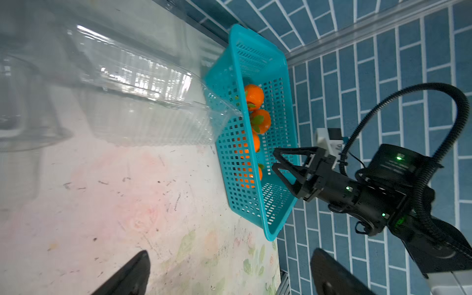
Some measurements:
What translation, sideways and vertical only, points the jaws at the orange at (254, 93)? 5.6 centimeters to the right; 3.6 centimeters up
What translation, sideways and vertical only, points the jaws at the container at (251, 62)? 4.7 centimeters to the right; 9.9 centimeters up
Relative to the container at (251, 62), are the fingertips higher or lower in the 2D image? lower
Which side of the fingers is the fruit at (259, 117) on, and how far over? 6.8 centimeters to the right
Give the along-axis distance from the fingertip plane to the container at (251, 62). 37.1 centimeters
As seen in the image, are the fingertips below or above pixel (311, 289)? above
